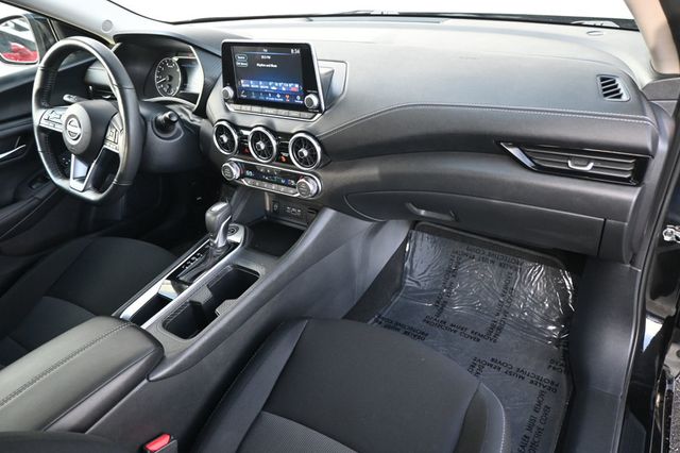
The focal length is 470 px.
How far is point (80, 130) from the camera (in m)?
1.00
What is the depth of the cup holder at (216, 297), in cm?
90.2
